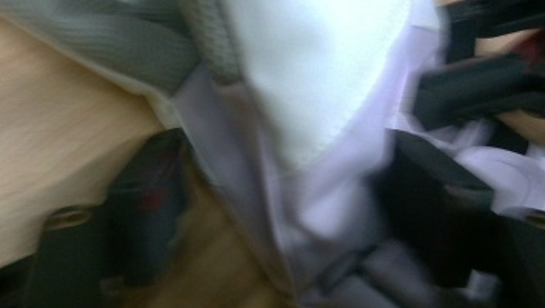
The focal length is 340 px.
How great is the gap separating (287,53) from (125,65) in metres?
0.042

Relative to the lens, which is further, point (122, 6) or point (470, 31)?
point (470, 31)

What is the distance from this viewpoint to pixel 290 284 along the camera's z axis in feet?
0.294

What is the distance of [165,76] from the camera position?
83 millimetres

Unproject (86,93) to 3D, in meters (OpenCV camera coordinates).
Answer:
(-0.060, -0.020, 0.104)

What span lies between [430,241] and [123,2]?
3.70 inches

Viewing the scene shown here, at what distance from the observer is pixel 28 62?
0.098 m

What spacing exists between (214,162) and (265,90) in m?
0.027

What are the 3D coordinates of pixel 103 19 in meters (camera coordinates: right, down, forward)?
(-0.043, -0.034, 0.081)

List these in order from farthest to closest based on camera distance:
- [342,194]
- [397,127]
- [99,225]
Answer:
[397,127] > [342,194] > [99,225]

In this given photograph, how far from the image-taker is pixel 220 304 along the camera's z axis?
103 millimetres

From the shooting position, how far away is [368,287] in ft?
0.268

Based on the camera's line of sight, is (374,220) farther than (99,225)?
Yes

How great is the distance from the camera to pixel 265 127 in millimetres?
72

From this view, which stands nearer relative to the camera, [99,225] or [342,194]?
[99,225]

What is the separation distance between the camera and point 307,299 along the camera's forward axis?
8.8cm

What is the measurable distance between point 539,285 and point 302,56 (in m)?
0.056

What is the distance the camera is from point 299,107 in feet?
0.235

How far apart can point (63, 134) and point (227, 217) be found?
2.20 inches

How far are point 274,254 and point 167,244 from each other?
0.028 meters

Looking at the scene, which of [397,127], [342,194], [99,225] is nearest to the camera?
[99,225]

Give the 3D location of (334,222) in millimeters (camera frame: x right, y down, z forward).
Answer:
(16, 17, 86)

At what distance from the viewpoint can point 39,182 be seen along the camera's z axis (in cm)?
9.0
